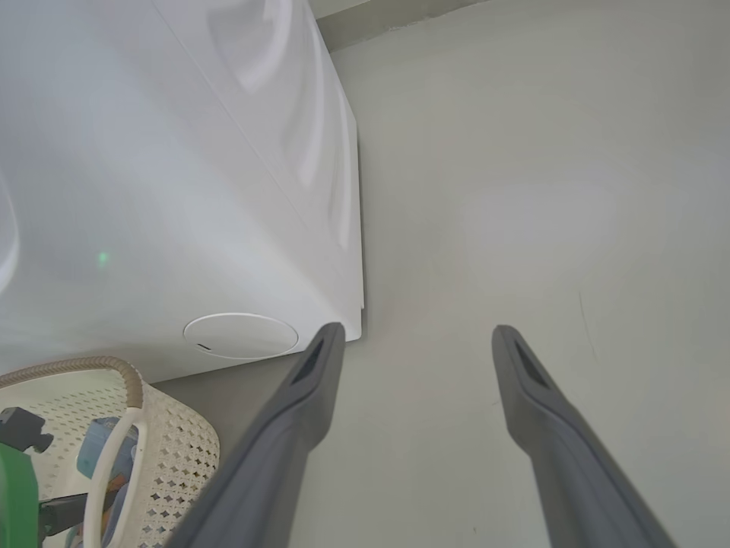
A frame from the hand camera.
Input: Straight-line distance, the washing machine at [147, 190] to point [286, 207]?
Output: Somewhere around 94 mm.
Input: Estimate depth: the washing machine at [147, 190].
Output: Roughly 230 mm.
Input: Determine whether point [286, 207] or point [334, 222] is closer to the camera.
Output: Point [286, 207], I think.
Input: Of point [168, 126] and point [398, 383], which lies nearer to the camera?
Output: point [168, 126]
